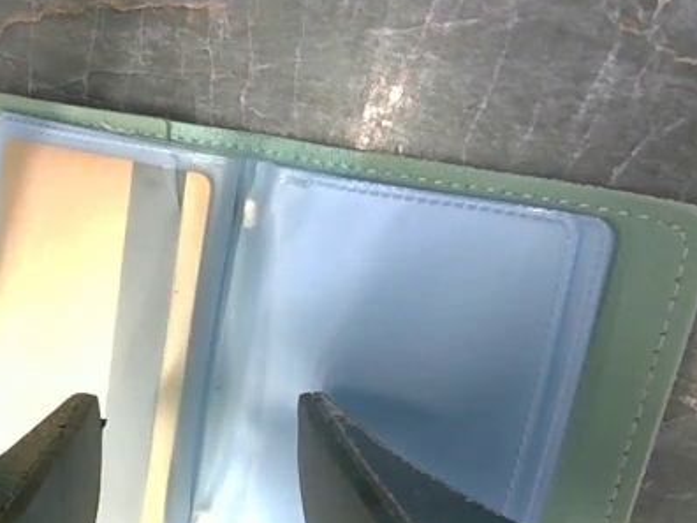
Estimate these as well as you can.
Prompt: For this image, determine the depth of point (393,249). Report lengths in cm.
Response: 14.9 cm, roughly.

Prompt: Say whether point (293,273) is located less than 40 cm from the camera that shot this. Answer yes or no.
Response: yes

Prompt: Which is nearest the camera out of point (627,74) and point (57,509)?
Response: I'd say point (57,509).

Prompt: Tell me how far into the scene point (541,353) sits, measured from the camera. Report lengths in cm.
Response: 14.4 cm from the camera.

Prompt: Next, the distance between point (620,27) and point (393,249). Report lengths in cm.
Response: About 5.1 cm, straight-line.

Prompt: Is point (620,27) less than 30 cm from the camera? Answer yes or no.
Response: yes

